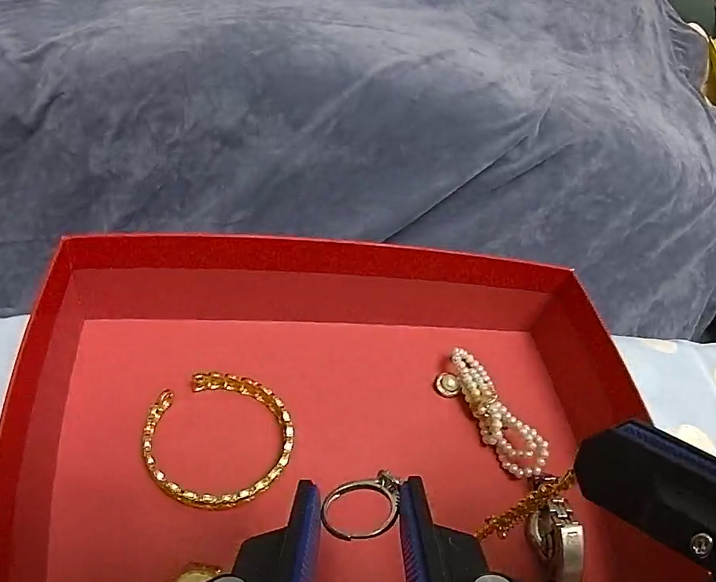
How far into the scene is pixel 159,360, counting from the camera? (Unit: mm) 196 mm
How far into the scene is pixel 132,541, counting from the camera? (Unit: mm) 140 mm
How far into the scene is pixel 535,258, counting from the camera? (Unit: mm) 756 mm
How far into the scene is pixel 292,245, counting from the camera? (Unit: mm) 199 mm
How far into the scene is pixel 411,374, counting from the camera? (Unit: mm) 223 mm
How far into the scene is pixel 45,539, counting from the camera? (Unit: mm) 127 mm
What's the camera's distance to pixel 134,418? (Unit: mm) 175 mm
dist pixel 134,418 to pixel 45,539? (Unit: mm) 62 mm
